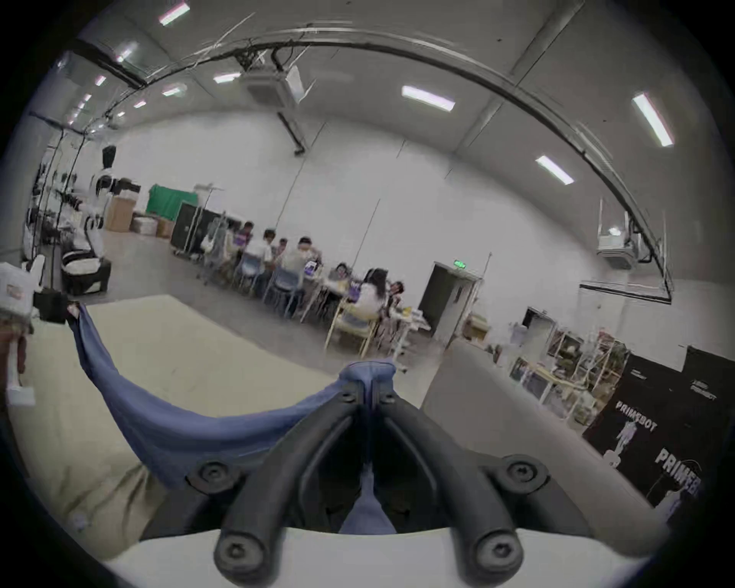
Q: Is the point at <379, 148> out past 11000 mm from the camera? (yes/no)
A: No.
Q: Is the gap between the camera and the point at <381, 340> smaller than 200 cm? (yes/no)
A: No.
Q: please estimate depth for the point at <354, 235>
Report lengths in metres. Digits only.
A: 5.915
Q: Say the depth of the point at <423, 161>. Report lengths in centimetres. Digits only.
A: 563.8
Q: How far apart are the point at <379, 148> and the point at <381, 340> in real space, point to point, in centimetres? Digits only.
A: 548.1
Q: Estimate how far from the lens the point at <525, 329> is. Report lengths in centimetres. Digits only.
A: 384.0
